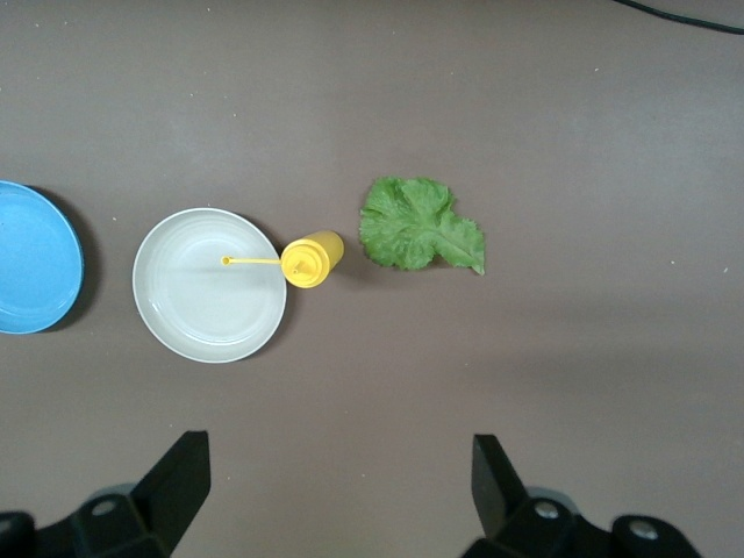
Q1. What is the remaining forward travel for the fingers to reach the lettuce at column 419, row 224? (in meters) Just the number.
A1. 0.394

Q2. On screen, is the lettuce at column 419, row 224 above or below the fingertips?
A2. above

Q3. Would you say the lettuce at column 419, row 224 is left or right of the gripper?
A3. right

